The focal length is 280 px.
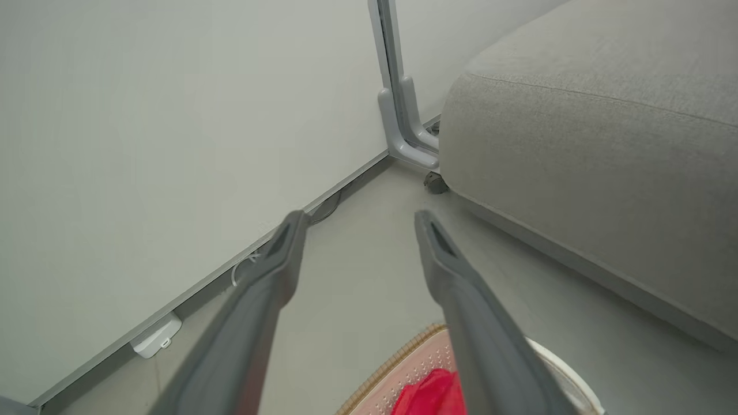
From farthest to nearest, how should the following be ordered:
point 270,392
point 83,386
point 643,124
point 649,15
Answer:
point 83,386, point 270,392, point 649,15, point 643,124

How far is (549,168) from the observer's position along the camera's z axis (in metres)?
0.37

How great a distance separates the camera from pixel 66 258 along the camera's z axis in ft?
1.40

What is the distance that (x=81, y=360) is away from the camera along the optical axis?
499 millimetres

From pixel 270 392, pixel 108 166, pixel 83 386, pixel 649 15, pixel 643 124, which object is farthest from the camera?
pixel 83 386

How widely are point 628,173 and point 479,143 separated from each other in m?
0.19

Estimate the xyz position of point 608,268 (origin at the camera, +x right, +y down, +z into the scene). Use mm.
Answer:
(324, 94, 372)

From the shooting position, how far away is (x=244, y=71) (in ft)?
1.59

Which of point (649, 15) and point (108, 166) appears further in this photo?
point (108, 166)

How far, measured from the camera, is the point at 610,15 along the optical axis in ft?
1.26

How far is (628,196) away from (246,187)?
1.977ft

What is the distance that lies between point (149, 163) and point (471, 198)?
1.824ft

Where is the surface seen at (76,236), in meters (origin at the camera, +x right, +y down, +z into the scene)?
(-0.462, 0.059, 0.425)

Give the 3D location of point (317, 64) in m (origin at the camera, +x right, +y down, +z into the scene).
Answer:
(-0.103, -0.269, 0.563)

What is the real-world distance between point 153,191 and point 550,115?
0.61 m

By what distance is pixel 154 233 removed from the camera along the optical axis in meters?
0.50

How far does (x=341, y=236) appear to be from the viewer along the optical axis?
2.309ft

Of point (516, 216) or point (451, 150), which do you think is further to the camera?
point (451, 150)

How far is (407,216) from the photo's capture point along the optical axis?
2.304 ft

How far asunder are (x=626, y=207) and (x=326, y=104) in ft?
1.75

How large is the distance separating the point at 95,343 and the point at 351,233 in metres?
0.55

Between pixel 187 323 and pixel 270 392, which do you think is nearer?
pixel 270 392

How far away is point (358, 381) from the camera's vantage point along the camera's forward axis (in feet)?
1.51
